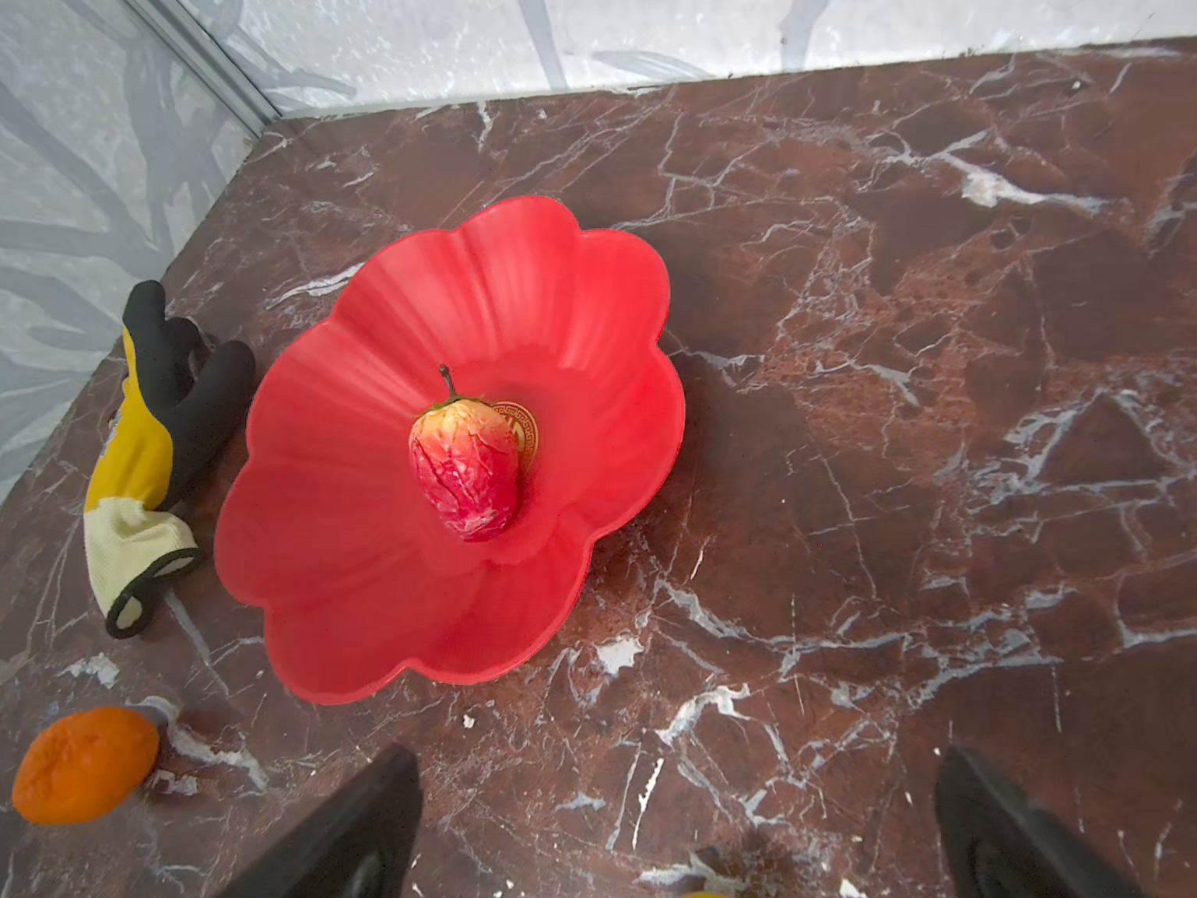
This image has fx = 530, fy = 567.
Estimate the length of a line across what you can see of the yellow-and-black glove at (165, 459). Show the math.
Actual span ≈ 23.2 cm
Opposite edges: (130, 636), (193, 323)
Span in the image = √((193 - 130)² + (636 - 323)²) = 319 px
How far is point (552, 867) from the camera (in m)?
0.21
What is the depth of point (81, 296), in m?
0.51
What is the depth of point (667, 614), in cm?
24.1
